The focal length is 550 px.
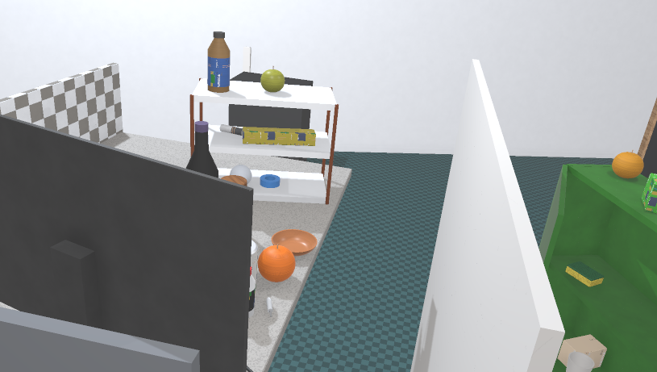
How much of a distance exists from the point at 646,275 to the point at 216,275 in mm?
1474

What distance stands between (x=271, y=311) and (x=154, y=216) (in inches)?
19.19

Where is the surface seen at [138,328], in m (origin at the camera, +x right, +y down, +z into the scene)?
(-0.264, 0.198, 0.755)

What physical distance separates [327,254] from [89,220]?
2279 mm

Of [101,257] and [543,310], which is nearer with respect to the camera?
[543,310]

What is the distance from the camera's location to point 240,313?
659mm

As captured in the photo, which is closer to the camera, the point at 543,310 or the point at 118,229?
the point at 543,310

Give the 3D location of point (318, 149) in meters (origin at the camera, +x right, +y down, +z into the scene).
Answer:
(-0.030, -0.102, 1.535)

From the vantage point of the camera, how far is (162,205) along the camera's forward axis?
2.146 feet

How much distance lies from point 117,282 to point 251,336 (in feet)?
1.162

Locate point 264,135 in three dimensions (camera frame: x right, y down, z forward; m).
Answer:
(-0.178, -0.140, 1.522)

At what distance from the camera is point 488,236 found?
0.810m

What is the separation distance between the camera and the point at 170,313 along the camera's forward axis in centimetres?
71.5

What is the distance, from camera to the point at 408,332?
2418 millimetres

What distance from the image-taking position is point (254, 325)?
1057 millimetres

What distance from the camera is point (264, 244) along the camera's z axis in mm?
1342

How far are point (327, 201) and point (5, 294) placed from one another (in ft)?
2.885

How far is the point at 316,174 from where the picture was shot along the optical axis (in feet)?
5.671

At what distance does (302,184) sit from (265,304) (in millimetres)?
587

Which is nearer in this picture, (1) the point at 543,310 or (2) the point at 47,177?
(1) the point at 543,310

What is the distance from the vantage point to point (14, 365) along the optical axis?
1.966ft
